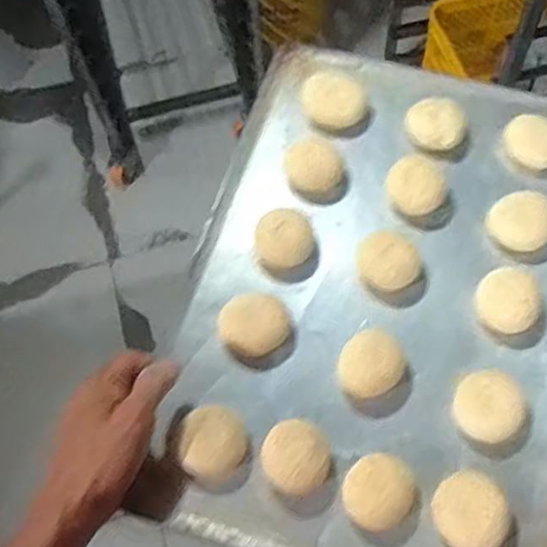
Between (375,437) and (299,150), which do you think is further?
(299,150)

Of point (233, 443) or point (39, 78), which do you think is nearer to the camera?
point (233, 443)

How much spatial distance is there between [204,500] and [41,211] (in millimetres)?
1444

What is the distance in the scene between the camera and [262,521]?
45.3 centimetres

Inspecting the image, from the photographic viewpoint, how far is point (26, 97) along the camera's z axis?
72.21 inches

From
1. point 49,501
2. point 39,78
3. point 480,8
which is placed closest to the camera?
point 49,501

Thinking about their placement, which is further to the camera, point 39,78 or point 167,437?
point 39,78

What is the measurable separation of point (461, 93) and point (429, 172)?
0.12 m

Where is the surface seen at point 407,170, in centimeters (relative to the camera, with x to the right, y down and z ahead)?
(11.5, -8.8, 53.1)

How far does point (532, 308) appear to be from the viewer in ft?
1.56

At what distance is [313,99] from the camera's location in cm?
58.0

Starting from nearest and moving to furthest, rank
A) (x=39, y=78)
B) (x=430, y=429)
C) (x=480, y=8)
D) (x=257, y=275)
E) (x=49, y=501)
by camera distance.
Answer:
(x=49, y=501) → (x=430, y=429) → (x=257, y=275) → (x=480, y=8) → (x=39, y=78)

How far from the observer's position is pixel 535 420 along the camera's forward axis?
1.485 feet

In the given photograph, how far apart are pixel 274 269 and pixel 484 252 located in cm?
17.9

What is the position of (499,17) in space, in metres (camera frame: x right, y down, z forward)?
(0.574, -0.649, 1.557)

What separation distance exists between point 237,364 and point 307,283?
0.295 ft

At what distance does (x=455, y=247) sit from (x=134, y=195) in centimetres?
126.2

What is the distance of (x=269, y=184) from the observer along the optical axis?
0.57 metres

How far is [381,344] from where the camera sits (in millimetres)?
465

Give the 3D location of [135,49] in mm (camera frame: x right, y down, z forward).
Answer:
(-400, -655, 1892)

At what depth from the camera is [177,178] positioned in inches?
66.74

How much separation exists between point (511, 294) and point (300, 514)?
23.3 centimetres

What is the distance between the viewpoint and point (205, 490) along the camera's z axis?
0.46 meters
